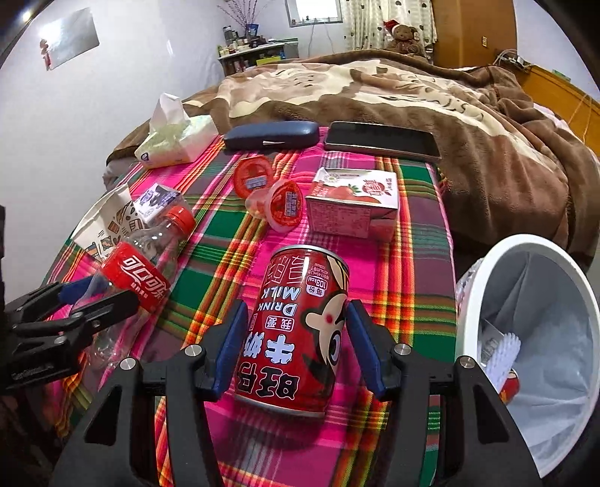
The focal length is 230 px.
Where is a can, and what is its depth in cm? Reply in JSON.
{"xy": [288, 360], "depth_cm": 8.9}
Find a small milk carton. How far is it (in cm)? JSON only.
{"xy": [347, 202], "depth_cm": 16.5}
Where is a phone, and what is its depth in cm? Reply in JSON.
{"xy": [361, 137], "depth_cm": 27.8}
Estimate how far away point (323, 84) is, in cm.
72.4
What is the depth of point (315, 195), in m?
0.17
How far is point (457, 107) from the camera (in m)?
0.46
